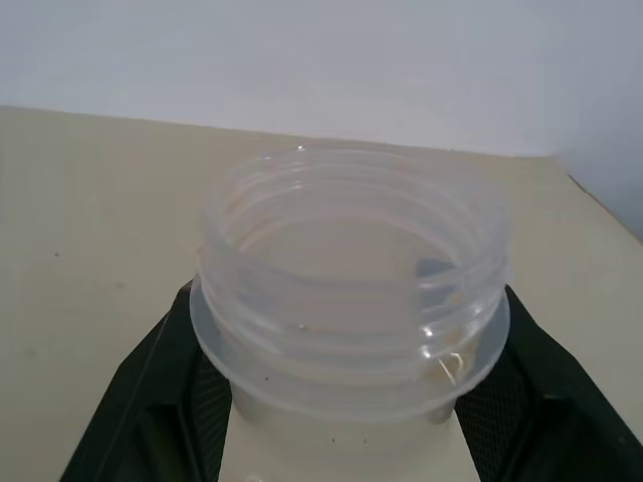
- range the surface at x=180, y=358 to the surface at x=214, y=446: 2.0 centimetres
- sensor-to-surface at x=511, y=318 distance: 7.0 centimetres
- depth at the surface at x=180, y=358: 6.4 centimetres
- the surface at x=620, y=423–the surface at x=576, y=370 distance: 0.9 centimetres
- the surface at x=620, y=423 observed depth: 6.0 centimetres
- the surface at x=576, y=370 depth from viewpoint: 6.7 centimetres
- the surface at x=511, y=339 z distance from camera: 6.6 centimetres
